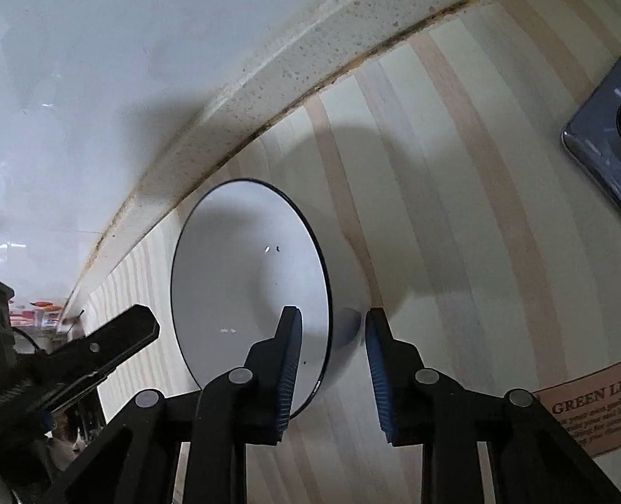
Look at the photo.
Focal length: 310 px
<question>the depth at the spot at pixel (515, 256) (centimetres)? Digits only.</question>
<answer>9.8</answer>
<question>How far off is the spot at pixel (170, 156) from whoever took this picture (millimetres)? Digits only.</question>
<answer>191</answer>
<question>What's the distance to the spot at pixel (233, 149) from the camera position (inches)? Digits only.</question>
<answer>7.9</answer>
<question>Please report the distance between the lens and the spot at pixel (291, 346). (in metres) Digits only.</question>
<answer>0.099</answer>
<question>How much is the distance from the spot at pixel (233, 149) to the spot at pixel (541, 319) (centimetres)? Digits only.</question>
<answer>20.0</answer>
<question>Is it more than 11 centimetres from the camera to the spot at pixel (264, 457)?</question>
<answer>Yep.</answer>
